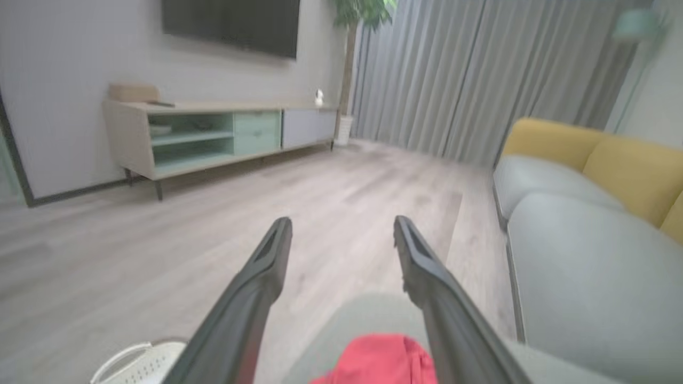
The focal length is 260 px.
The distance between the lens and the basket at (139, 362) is 0.56 metres.
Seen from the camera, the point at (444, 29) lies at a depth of 3.08 metres.
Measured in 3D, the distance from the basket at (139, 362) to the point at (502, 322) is 1.13 metres.
